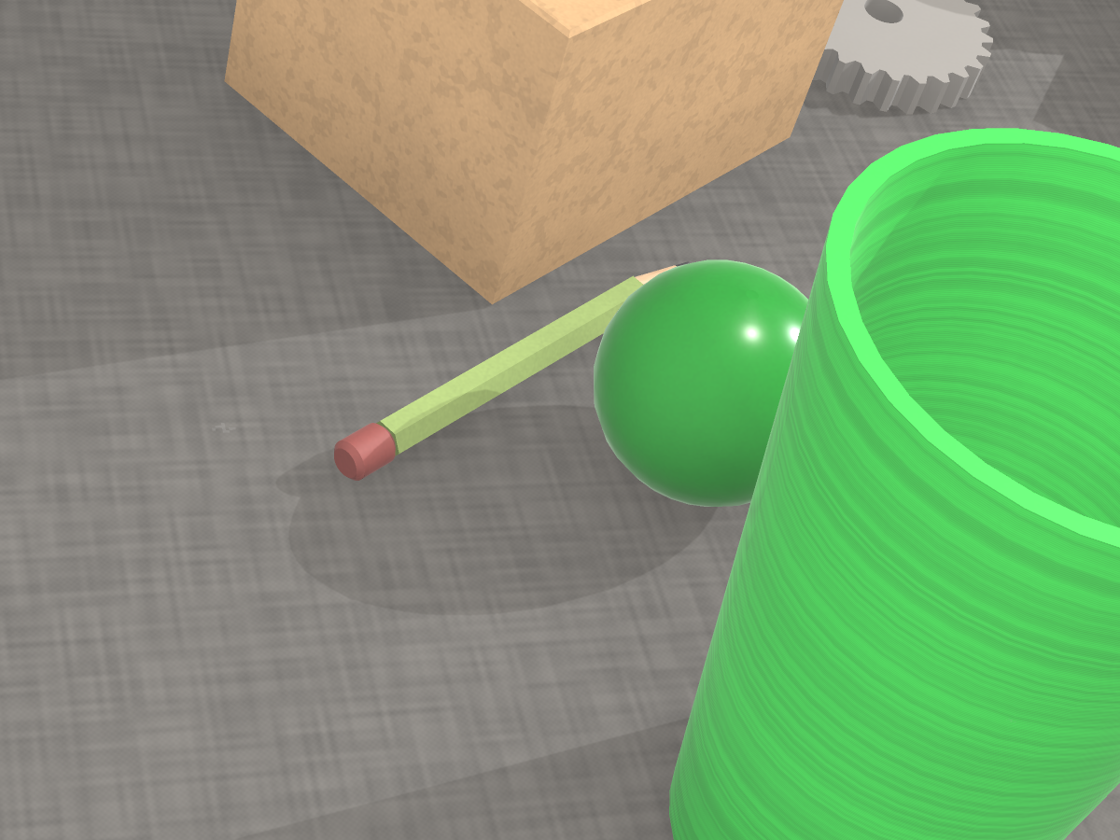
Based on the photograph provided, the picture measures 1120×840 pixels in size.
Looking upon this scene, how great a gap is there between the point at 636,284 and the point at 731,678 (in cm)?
12.6

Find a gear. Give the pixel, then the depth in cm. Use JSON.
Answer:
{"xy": [905, 52], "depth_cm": 48.4}

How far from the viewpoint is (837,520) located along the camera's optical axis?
262 mm

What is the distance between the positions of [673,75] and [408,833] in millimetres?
155

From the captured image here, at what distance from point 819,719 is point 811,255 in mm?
175

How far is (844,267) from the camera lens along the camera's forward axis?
0.26m

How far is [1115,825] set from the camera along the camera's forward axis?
0.36m

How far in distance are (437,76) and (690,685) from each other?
0.12m

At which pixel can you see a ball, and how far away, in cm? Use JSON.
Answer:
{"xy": [697, 378], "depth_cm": 35.4}

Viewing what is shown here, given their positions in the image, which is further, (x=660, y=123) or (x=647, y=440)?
(x=660, y=123)

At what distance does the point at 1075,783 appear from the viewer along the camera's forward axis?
0.28m

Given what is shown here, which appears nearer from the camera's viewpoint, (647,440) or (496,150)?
(647,440)

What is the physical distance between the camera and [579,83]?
376 millimetres

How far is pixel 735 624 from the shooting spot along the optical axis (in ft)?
0.98

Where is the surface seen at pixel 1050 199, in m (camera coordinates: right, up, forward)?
(0.066, 0.030, 0.293)

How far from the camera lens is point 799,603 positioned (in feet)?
0.91

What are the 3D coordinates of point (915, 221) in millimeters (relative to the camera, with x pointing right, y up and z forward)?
(47, 26, 287)

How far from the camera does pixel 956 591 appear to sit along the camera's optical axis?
0.25m

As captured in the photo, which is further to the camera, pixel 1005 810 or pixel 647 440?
pixel 647 440
